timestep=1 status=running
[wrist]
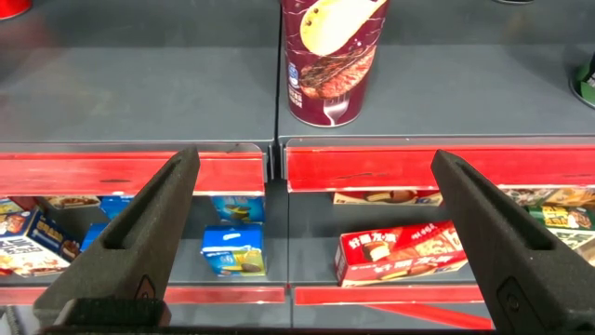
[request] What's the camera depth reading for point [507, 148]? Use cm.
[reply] 24.8 cm
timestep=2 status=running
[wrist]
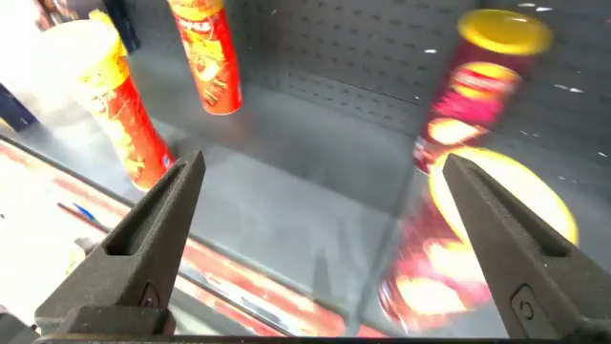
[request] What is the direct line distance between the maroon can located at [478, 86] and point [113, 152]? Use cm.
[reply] 50.7 cm
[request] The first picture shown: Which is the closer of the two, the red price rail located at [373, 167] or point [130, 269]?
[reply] point [130, 269]
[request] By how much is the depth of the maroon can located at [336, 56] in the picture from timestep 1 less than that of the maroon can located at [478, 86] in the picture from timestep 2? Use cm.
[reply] 12.3 cm
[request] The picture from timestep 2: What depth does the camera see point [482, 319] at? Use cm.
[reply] 34.1 cm
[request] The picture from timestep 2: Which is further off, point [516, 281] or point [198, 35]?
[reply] point [198, 35]
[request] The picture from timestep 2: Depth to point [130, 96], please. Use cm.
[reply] 35.9 cm
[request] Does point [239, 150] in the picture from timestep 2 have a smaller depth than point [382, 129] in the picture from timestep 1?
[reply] no
